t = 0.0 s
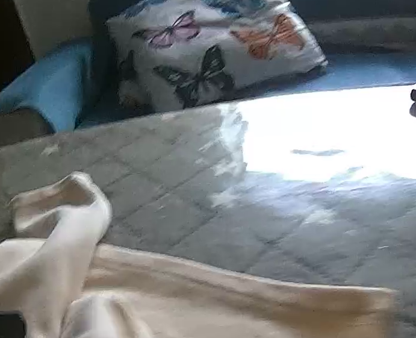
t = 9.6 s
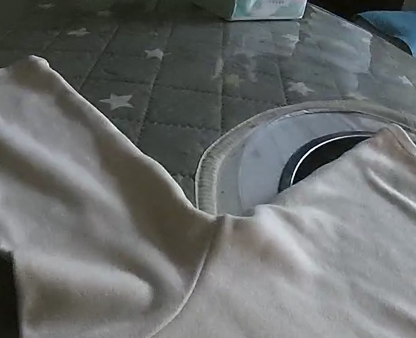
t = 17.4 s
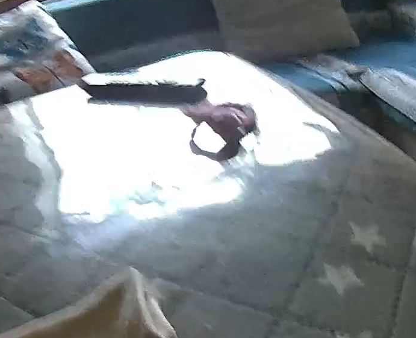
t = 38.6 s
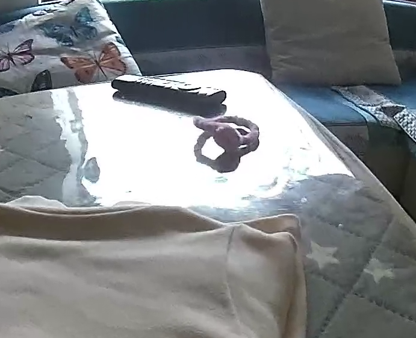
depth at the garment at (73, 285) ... 21.3cm
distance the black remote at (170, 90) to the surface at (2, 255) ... 35.0cm
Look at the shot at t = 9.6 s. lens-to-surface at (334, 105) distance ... 38.2cm
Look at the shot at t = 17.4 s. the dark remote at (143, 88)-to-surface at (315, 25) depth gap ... 132.9cm
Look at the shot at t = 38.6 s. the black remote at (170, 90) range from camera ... 54.5cm
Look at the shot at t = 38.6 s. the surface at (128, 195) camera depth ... 34.1cm
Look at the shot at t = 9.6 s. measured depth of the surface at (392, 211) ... 27.5cm
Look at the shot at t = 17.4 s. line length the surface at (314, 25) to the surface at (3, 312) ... 185.3cm
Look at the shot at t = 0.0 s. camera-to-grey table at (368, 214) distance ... 29.5cm
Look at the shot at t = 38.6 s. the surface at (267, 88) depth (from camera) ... 58.3cm
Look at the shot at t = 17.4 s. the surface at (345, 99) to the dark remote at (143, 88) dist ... 109.8cm
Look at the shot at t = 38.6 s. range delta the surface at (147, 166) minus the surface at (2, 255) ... 15.2cm
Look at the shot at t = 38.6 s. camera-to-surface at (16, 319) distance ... 18.9cm
